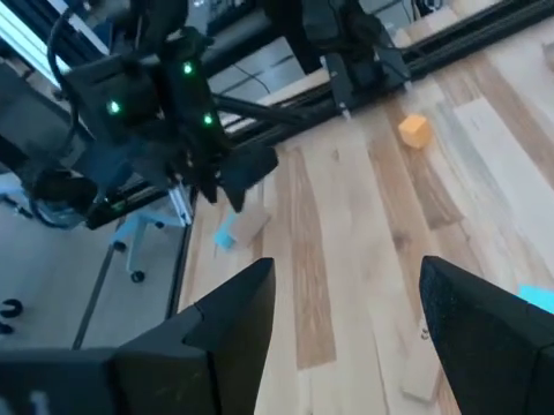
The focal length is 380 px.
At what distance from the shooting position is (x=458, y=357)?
7.9 cm

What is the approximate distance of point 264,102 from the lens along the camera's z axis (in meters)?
0.794

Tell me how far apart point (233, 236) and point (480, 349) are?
512 mm

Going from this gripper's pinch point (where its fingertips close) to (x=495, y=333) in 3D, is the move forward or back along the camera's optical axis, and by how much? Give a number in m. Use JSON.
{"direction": "back", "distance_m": 0.043}

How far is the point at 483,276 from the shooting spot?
0.350 metres

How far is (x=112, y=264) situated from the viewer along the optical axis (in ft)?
7.995

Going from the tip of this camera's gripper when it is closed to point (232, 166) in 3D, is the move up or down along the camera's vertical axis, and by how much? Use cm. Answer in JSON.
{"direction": "up", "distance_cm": 6.6}

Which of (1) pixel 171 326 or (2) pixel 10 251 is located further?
(2) pixel 10 251

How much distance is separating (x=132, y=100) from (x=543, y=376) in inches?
15.25

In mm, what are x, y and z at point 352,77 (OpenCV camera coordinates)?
(125, -214, 606)

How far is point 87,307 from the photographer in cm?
228.5

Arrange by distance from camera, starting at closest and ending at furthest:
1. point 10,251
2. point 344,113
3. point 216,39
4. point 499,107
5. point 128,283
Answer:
point 499,107
point 344,113
point 216,39
point 128,283
point 10,251

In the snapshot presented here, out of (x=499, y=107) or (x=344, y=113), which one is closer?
(x=499, y=107)

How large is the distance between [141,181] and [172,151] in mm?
455

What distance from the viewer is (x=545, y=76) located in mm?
457

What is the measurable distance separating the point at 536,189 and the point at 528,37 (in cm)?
29.3

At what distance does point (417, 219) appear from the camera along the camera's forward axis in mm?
430

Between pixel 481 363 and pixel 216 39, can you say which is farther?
pixel 216 39

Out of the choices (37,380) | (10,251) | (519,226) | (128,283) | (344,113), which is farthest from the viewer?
(10,251)

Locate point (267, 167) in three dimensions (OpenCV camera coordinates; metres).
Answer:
(-0.010, -0.046, 0.433)

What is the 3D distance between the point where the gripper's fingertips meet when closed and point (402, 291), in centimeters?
30.8

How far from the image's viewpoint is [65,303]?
244.4 cm

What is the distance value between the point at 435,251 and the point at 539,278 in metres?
0.102

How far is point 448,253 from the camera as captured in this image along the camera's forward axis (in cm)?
38.4

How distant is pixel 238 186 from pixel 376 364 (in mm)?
239

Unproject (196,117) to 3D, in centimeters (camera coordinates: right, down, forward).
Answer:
(-8.5, -9.7, 41.0)

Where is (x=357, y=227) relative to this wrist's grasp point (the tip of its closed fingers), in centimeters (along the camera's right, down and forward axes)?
(8.2, 0.6, 36.3)
